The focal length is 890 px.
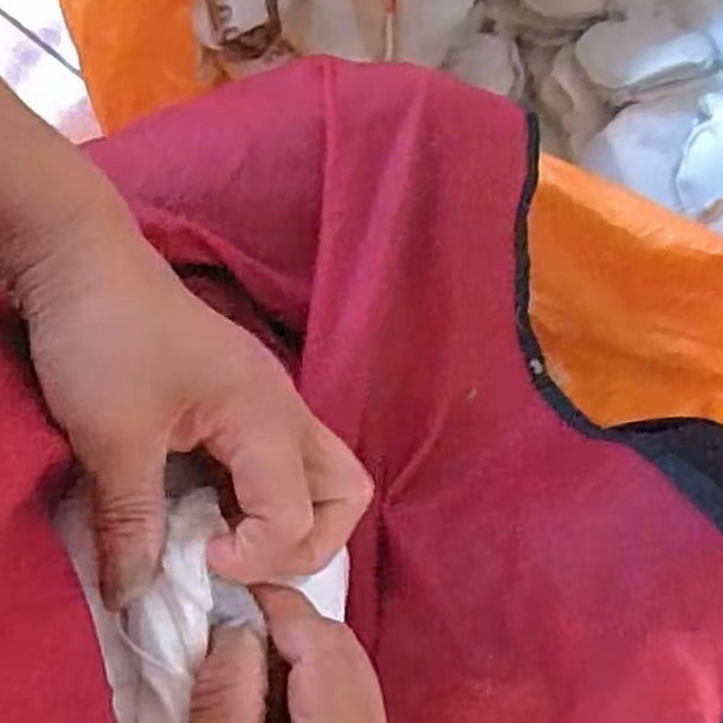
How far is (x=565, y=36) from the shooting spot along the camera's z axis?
830mm

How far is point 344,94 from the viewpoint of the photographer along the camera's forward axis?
18.76 inches

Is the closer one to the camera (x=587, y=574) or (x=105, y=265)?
(x=105, y=265)

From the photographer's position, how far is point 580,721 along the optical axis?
1.197ft

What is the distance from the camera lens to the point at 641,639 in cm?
37.1

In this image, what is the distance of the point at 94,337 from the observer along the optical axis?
299 mm

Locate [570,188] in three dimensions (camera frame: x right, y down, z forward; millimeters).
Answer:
(145, -120, 598)

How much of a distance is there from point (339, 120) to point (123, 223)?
184mm

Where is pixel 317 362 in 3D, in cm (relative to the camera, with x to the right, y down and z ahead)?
(-2.1, 0.0, 44.9)

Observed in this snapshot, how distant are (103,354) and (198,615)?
91mm

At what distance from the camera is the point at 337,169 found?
46.1 cm

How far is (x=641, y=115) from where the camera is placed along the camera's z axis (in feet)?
2.34

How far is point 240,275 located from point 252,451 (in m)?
0.17

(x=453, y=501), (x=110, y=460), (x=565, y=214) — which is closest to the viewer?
(x=110, y=460)

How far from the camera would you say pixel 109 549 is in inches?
11.63

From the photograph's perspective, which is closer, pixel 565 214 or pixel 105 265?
pixel 105 265

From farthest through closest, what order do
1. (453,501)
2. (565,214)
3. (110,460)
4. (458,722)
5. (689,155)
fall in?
(689,155), (565,214), (453,501), (458,722), (110,460)

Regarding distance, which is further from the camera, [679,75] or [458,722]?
[679,75]

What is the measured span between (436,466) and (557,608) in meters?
0.10

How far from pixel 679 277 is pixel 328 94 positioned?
262mm

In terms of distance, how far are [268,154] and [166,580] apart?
0.808 ft

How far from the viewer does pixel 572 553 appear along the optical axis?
0.41 metres

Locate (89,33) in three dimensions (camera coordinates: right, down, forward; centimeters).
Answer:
(-18.1, -21.9, 59.6)
